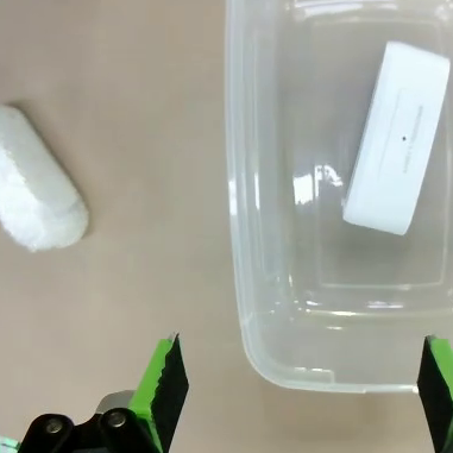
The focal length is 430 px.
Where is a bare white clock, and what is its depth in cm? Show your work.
Position in the image: (398, 138)
Opposite edges: (364, 130), (432, 148)
Apparent span = sqrt((432 - 364)^2 + (148 - 130)^2) = 70 px
Real span ≈ 4.9 cm
Distance from the camera = focal length * real span / apparent span = 430 * 4.9 / 70 = 30.1 cm
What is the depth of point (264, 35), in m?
0.32
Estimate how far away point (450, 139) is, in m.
0.35
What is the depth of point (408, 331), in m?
0.37
